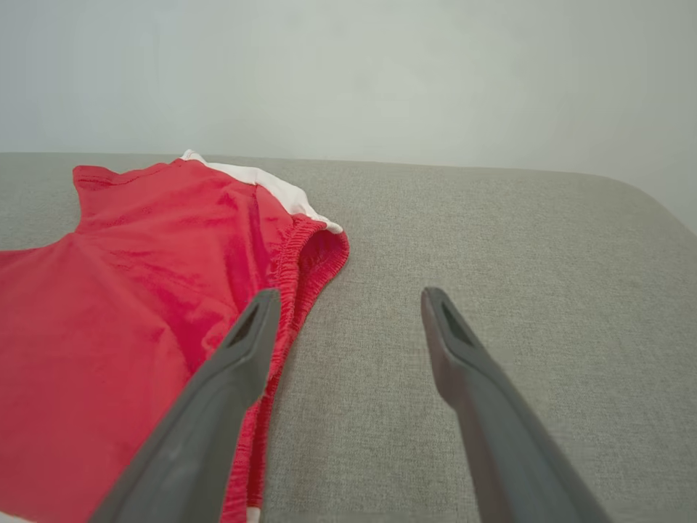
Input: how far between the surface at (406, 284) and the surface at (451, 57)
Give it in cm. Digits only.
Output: 40.6
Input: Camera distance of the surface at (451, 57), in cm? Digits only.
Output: 49.7
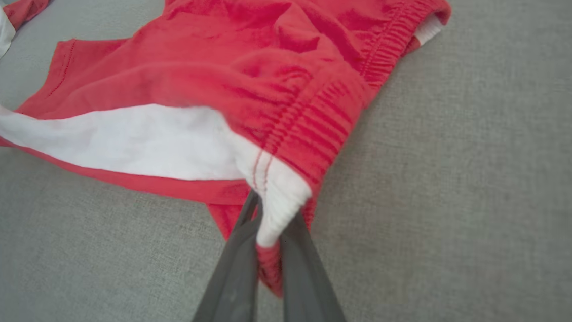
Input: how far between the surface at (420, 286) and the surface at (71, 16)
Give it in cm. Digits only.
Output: 45.8
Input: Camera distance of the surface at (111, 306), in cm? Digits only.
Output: 13.9
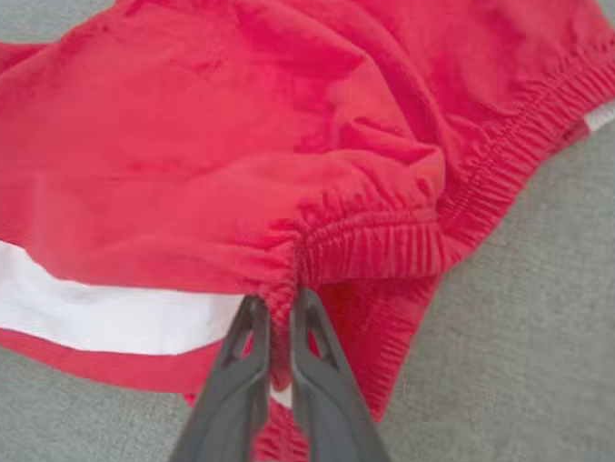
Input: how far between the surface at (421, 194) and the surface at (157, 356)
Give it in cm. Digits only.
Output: 10.5
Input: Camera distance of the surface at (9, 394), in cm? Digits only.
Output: 17.0
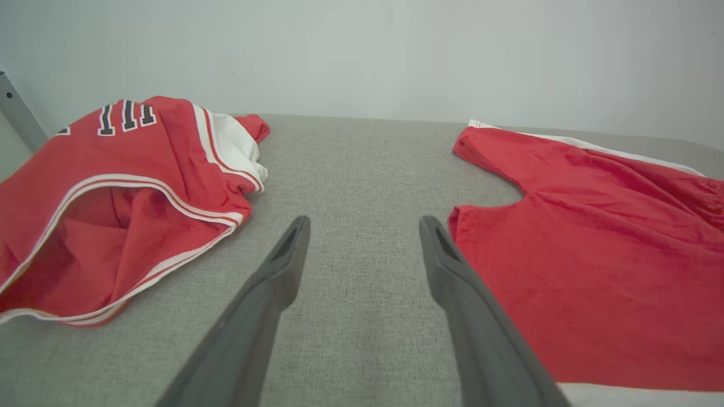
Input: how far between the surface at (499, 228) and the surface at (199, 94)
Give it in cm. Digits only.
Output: 62.5
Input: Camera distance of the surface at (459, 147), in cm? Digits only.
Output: 33.9
